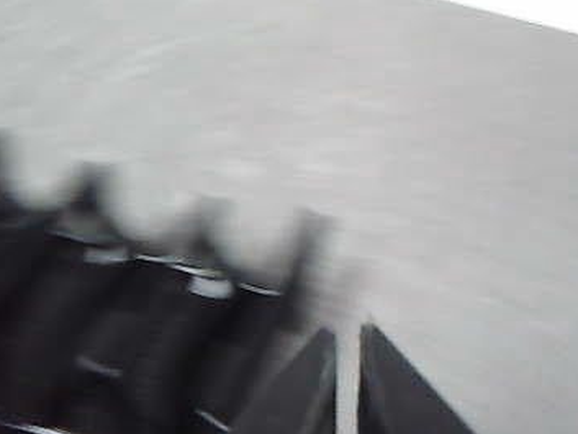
true distance the point at (444, 164) to the point at (375, 48) (cm) = 14.2
farther target (the point at (503, 128), the point at (269, 223)) = point at (503, 128)
the point at (279, 136) distance to camera (cm) = 49.8
